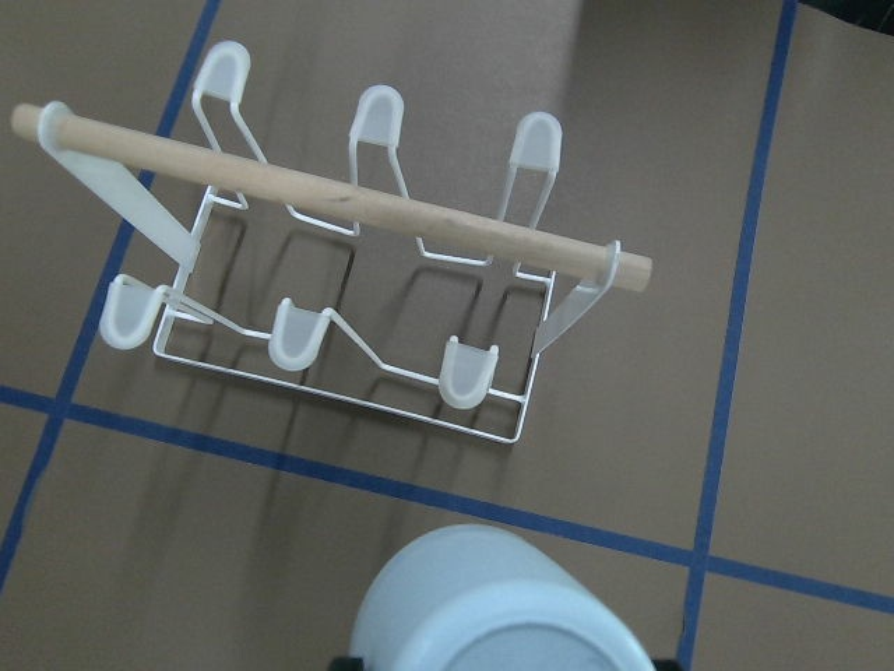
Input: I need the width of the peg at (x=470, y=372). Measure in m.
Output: 0.020 m
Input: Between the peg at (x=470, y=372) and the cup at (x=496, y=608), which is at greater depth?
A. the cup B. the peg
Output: B. the peg
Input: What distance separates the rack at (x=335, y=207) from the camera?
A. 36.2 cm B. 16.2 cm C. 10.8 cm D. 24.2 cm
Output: D. 24.2 cm
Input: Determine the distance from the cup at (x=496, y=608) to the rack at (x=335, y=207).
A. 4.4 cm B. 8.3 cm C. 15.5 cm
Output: C. 15.5 cm
